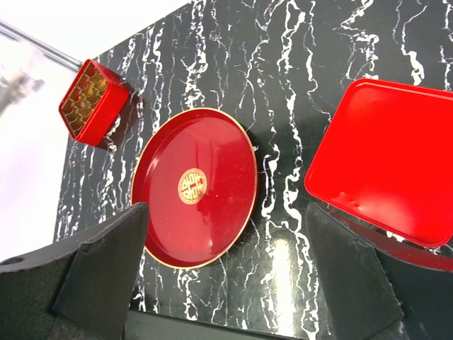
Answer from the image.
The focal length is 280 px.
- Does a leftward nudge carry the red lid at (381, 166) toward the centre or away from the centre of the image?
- toward the centre
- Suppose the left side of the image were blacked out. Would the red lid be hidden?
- no
